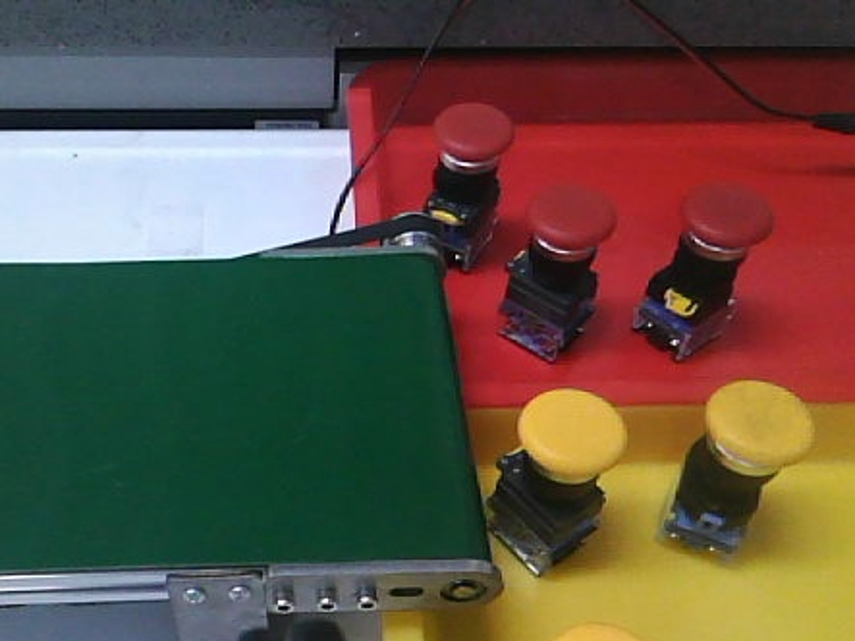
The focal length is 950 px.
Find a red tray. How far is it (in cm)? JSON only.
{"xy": [637, 126], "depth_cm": 56.5}
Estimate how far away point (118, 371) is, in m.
0.37
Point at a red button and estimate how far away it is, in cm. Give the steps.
Pixel: (728, 217)
Endpoints: (684, 217), (772, 217)
Apparent span = 772 - 684 = 88 px
Real span ≈ 3.6 cm
Depth = focal length × real span / apparent span = 950 × 3.6 / 88 = 38.9 cm
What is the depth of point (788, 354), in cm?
45.9
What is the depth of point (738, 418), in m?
0.34
